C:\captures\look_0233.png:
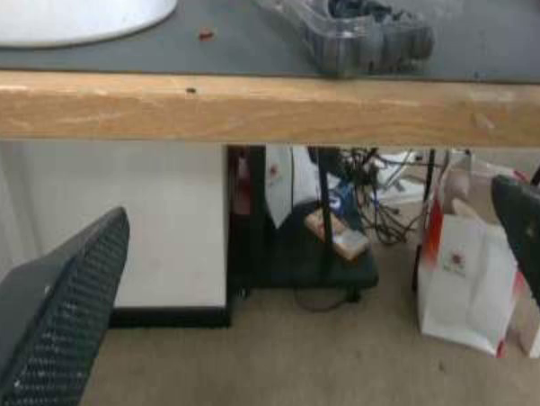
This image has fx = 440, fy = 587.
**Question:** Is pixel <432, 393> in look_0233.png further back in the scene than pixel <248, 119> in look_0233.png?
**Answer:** Yes

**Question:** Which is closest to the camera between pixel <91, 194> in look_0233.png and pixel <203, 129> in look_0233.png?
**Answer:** Pixel <203, 129> in look_0233.png

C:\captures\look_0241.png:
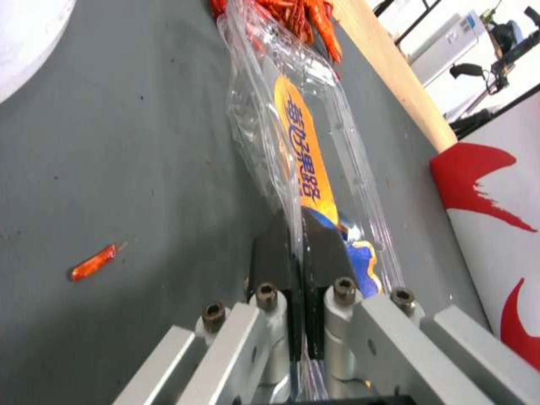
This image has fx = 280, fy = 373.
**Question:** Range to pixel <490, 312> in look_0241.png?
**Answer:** Approx. 36.8 cm

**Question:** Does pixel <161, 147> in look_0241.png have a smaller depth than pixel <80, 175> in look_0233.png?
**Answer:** Yes

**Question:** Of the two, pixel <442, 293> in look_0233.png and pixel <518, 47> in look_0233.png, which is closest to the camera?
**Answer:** Pixel <518, 47> in look_0233.png

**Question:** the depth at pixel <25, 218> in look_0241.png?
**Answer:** Approx. 8.2 cm

